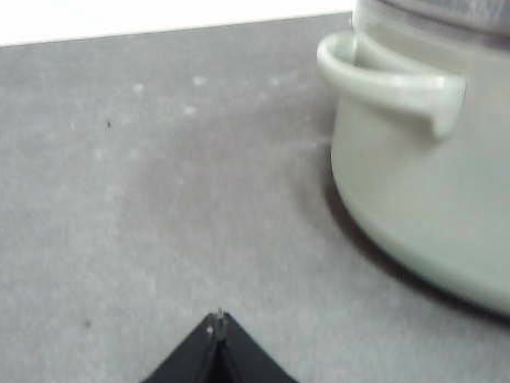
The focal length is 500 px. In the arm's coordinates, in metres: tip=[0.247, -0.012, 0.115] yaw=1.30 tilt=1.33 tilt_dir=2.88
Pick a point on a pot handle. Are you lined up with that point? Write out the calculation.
Pot handle: pixel (400, 84)
Going straight down, the gripper lands: below the image
Error right in the image ≈ 0.072 m
Error up in the image ≈ 0.108 m
Image right, in the arm's axes = (cos(yaw), sin(yaw)) = (cos(1.30), sin(1.30)) = (0.267, 0.964)
Image up, in the arm's axes = (-sin(yaw), cos(yaw)) = (-0.964, 0.267)
Move = error right × image right + error up × image up = 0.072 × (0.267, 0.964) + 0.108 × (-0.964, 0.267) = (-0.085, 0.098) m
Target = tip + move = (0.247, -0.012) + (-0.085, 0.098) = (0.162, 0.086) m
Length of the move = √((-0.085)² + 0.098²) = 0.130 m
Lined up (within 0.02 m)? 0.130 ≥ 0.02, so no
